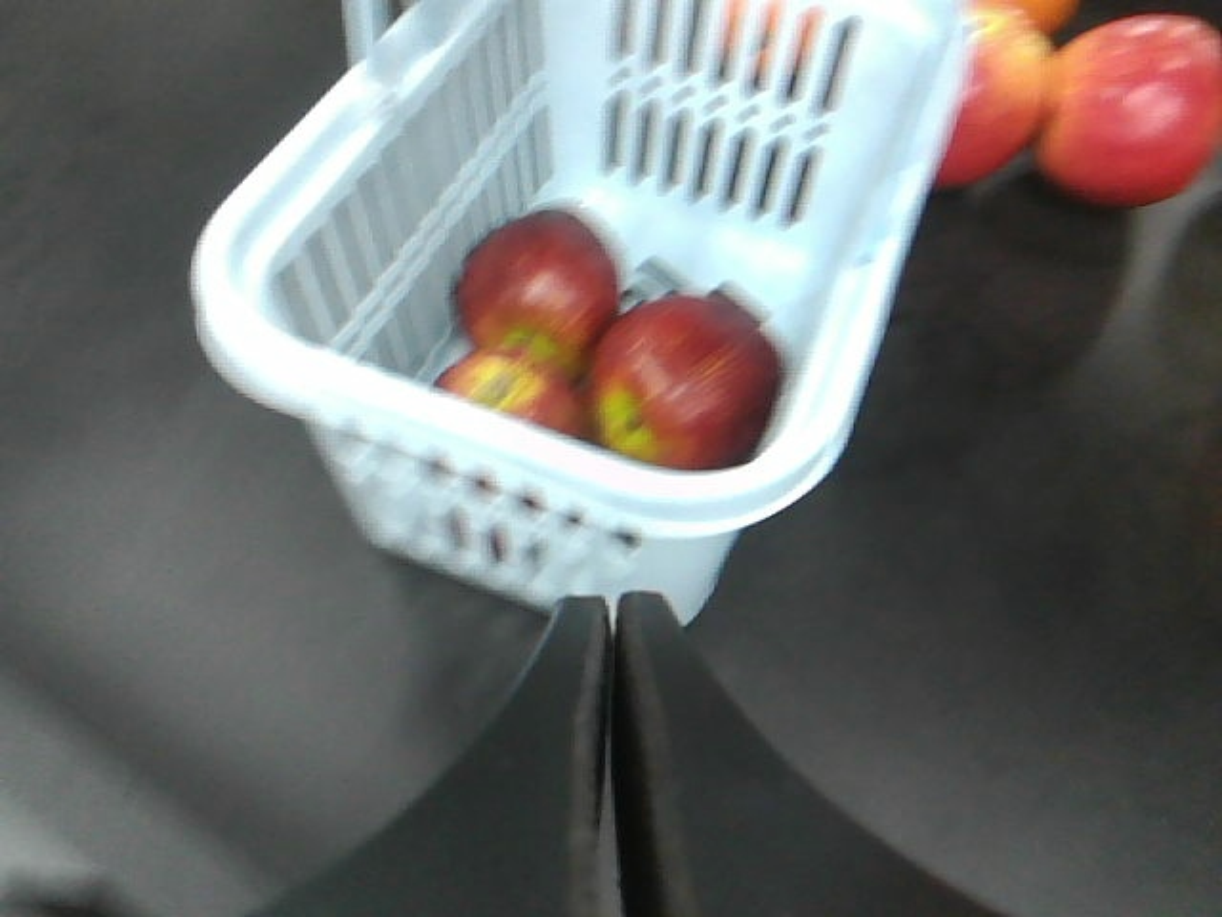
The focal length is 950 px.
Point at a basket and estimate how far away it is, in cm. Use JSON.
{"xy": [749, 148], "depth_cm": 44.8}
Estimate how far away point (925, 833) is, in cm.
34.4
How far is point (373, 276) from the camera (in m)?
0.35
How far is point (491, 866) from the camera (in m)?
0.06
